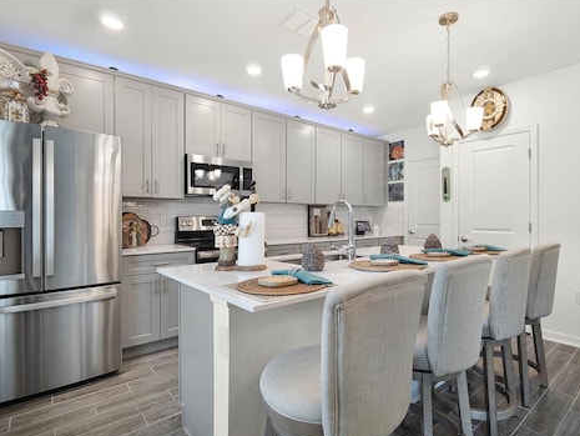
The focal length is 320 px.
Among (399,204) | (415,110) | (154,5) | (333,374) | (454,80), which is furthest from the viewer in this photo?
(399,204)

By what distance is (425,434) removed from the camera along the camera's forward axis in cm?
137

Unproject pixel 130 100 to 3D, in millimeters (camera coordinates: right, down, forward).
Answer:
(-1460, -1082, 3076)

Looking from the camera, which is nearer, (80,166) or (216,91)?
(80,166)

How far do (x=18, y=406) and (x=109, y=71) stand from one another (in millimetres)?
2640

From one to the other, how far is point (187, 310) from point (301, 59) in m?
1.43

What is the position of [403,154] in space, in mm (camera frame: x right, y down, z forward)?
(1870, -1042, 5185)

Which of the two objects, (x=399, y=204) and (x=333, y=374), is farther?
(x=399, y=204)

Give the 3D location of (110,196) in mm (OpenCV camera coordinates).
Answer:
(-1355, -162, 2544)

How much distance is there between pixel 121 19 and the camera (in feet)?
7.86

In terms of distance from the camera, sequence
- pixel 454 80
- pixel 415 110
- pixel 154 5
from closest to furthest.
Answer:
pixel 154 5, pixel 454 80, pixel 415 110

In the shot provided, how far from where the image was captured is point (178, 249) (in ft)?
10.3

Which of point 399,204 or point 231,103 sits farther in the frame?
point 399,204

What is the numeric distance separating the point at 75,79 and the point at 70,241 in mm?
1427

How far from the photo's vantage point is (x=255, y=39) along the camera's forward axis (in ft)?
8.58

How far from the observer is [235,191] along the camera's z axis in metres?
3.67

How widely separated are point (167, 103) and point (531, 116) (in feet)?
12.2

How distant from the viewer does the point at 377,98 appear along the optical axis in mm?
3829

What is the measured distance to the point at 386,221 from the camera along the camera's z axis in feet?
18.0

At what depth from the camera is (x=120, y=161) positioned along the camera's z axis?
260 centimetres

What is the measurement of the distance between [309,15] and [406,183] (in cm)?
346

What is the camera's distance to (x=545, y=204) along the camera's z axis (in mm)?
3137

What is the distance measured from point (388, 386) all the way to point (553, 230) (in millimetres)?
3161
